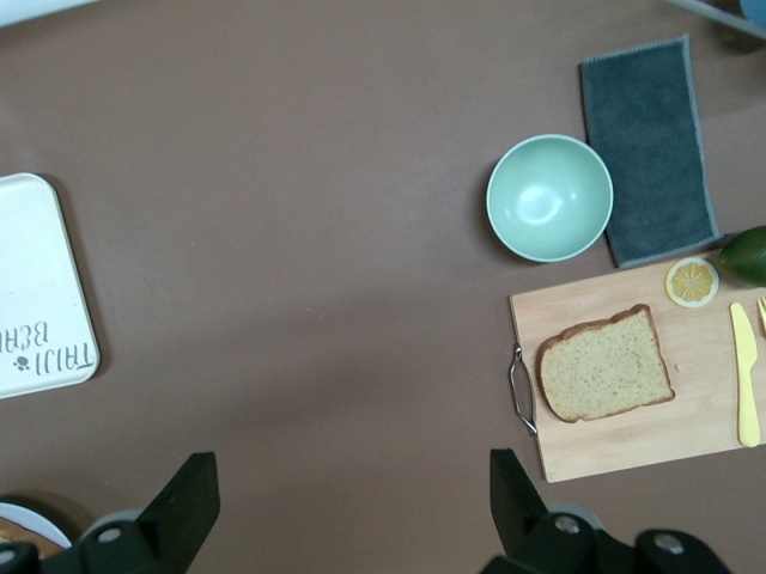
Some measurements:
* **gripper lateral delta to the plain brown bread slice seen at [602, 370]:** 10.3 inches to the right
* **the plain brown bread slice seen at [602, 370] depth along approach from fingertips:** 14.0 inches
